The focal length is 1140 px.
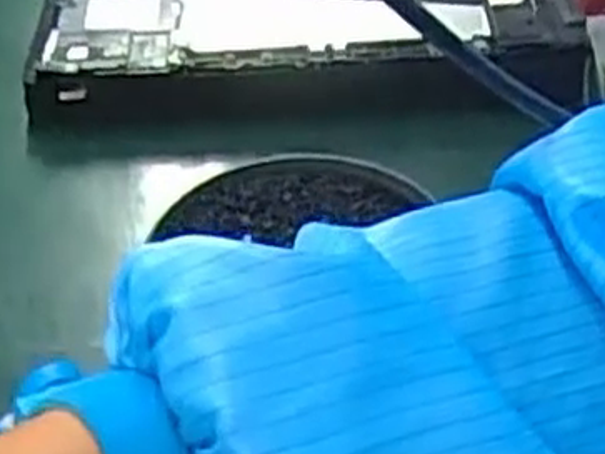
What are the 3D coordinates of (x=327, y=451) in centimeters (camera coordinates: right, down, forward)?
(0.5, 4.5, 23.2)

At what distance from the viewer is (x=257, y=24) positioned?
0.56m

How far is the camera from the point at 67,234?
0.45 m

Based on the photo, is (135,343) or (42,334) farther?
(42,334)

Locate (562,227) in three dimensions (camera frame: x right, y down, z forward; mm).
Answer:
(67, 0, 291)

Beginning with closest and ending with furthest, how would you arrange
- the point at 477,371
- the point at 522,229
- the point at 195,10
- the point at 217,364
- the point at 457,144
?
the point at 217,364, the point at 477,371, the point at 522,229, the point at 457,144, the point at 195,10

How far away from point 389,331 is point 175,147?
25.5cm

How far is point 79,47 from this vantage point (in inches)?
19.27

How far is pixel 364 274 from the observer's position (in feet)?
0.81

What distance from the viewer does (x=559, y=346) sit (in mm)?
293

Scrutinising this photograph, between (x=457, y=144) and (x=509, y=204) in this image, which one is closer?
(x=509, y=204)

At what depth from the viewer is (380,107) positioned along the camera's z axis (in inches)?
19.08

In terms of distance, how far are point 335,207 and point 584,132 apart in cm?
13.9

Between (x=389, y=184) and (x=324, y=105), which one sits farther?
(x=324, y=105)

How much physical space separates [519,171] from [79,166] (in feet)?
0.76

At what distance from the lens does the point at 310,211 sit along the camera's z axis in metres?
0.43

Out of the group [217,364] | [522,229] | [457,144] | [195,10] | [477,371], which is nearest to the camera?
[217,364]

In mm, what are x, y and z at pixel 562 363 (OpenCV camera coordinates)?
(67, 35, 293)

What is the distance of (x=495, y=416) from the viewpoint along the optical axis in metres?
0.26

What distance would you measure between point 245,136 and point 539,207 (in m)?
0.20

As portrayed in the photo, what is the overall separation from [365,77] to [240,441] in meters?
0.28

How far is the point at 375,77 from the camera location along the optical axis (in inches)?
19.05

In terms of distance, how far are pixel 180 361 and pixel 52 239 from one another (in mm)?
228
